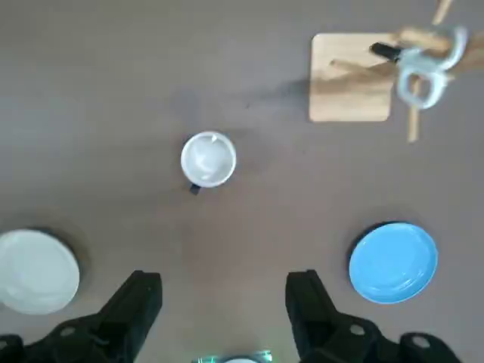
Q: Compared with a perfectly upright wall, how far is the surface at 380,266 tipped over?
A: Roughly 90°
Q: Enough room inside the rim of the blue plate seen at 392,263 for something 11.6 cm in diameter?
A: Yes
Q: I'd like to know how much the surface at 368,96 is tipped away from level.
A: Roughly 2°
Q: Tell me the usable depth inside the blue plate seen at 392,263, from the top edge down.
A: Roughly 1.8 cm
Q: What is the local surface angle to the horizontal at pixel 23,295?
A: Roughly 9°
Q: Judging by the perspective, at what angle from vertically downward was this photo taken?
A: Roughly 14°
